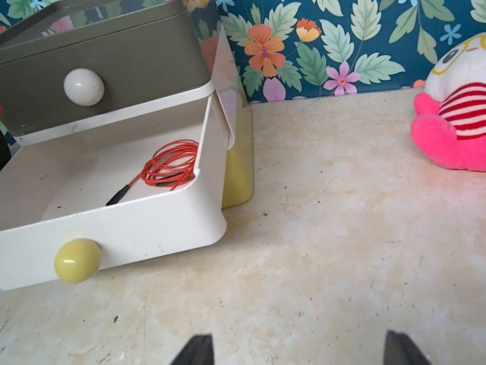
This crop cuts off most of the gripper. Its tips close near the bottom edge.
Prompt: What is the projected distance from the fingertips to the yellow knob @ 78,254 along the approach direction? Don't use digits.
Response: One hundred fifteen millimetres.

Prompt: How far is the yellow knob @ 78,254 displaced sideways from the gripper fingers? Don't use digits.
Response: Left by one hundred forty-eight millimetres.

